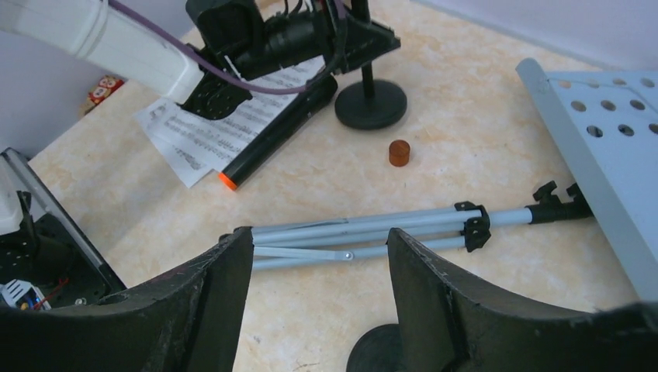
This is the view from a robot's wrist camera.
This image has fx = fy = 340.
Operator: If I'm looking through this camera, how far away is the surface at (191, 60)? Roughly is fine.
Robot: about 36cm
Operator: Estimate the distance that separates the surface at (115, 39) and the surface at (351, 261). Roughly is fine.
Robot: about 35cm
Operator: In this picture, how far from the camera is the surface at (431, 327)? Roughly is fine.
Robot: about 9cm
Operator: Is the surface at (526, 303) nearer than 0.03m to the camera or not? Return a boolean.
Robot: false
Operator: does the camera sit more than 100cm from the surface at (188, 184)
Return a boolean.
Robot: false
